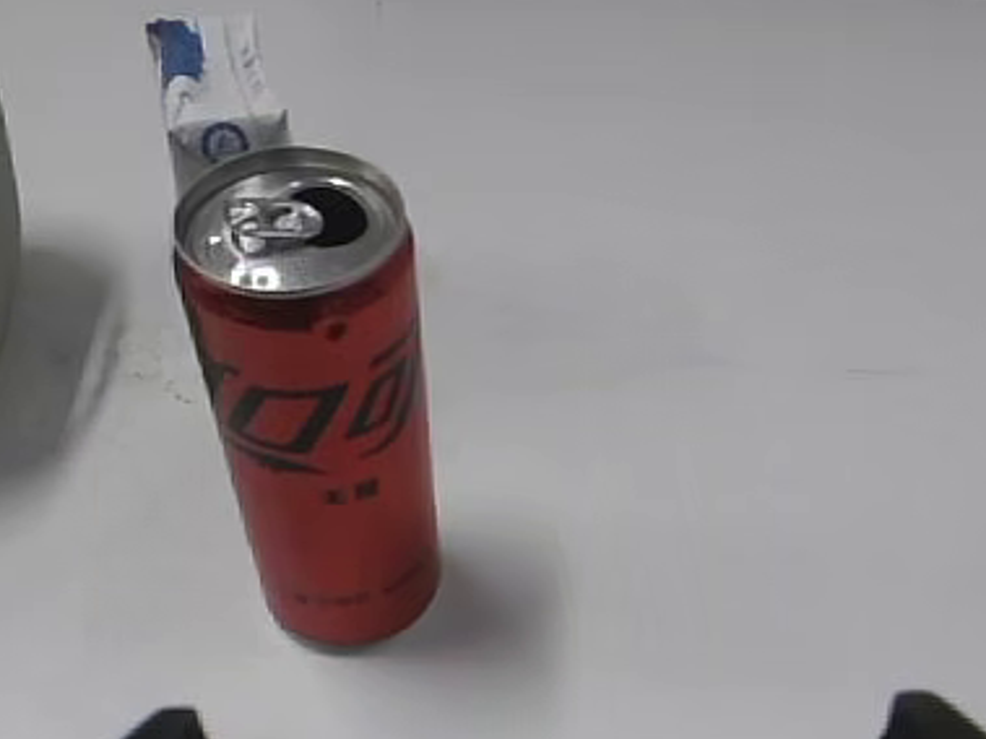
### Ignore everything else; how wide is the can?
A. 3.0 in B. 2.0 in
B

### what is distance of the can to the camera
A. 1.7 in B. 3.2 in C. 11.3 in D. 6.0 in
C

